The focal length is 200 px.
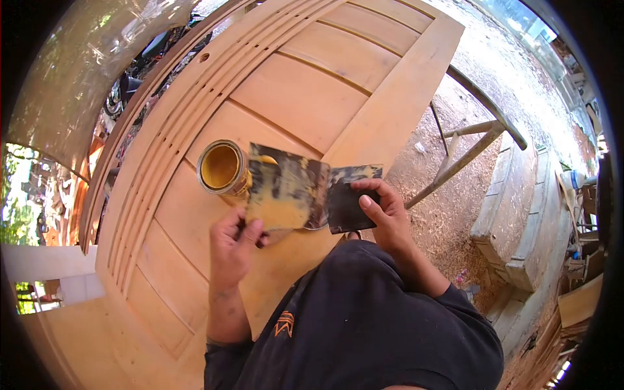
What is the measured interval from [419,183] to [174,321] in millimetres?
1573

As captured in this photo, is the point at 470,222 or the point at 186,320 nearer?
the point at 186,320

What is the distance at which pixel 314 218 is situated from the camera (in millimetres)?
263

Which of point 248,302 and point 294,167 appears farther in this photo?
point 248,302

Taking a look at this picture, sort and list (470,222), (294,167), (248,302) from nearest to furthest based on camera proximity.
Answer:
(294,167) < (248,302) < (470,222)

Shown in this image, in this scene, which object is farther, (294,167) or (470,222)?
(470,222)

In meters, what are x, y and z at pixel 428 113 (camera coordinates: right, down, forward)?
(1.008, -0.742, 1.313)

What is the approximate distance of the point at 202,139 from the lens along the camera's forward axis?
48.8 centimetres

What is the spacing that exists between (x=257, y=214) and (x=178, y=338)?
61.5 cm

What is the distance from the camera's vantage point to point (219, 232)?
232 millimetres

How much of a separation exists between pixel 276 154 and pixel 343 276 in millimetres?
219

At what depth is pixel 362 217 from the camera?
295mm

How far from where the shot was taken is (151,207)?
0.492 meters

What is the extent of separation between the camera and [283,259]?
43.8 cm

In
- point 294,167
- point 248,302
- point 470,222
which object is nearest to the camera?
point 294,167

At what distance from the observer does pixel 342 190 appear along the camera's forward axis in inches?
11.37

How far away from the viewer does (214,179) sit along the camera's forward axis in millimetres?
401

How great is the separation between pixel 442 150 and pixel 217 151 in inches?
62.82

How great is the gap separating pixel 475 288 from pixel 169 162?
216.5cm

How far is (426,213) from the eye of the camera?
1258 millimetres

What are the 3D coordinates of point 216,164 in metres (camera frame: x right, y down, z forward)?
(-0.198, -0.084, 0.405)

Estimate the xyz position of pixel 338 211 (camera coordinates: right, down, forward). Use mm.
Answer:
(46, 13, 292)

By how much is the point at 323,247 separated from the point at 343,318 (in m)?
0.208
